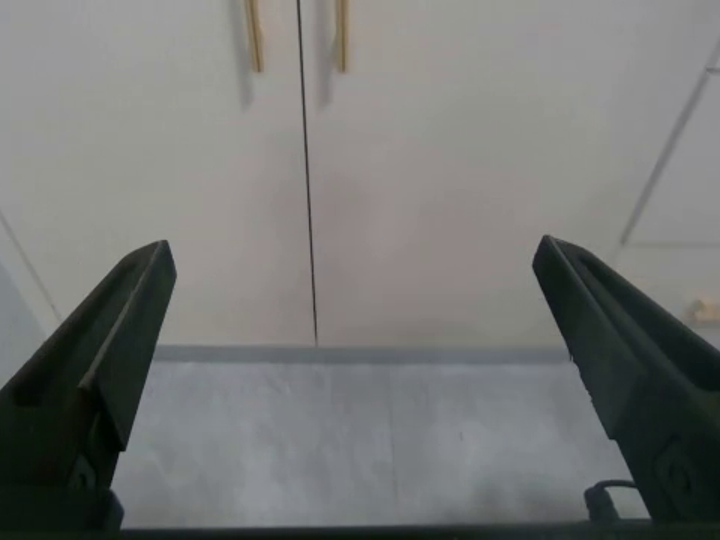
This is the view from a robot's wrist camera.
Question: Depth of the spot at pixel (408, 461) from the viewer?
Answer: About 81.0 cm.

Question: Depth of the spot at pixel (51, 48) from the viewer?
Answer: About 47.8 cm.

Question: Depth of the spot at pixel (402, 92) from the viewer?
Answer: About 53.5 cm.

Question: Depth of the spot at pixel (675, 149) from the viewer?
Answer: About 60.1 cm.

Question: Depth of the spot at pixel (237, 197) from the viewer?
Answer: About 61.7 cm.

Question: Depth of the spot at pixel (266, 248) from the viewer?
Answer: About 67.7 cm.

